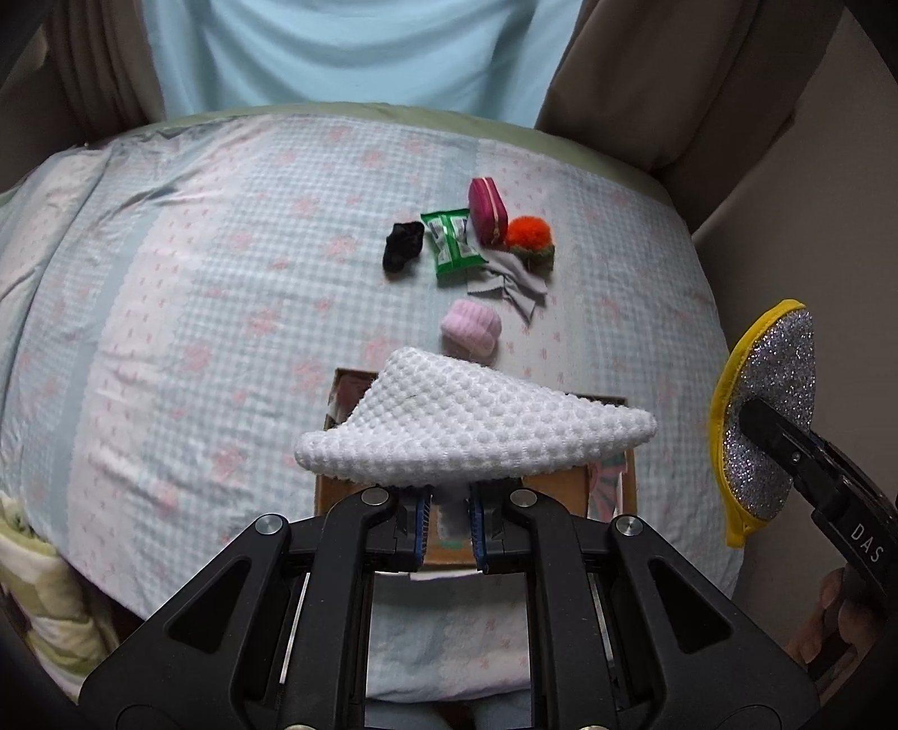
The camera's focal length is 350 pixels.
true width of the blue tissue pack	Can't see any blue tissue pack.
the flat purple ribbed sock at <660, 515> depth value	Not in this picture.
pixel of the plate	Not in view.
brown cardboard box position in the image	<562, 486>
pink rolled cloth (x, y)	<470, 328>
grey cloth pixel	<514, 281>
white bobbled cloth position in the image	<472, 421>
